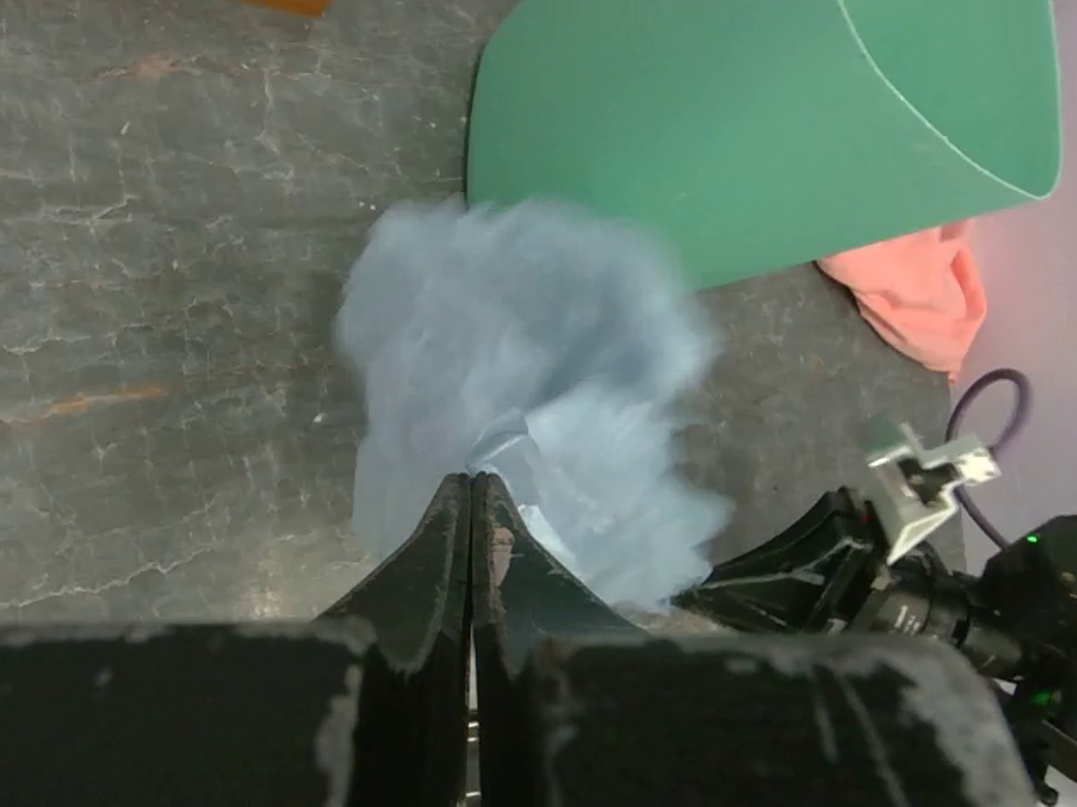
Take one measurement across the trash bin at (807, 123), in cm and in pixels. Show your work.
Actual size ≈ 31.4 cm
Opposite edges: (469, 139), (1059, 139)
Size in pixels = 1059 - 469 = 590 px
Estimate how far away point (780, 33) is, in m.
0.277
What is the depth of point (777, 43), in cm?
27.8
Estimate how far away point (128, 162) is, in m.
0.363
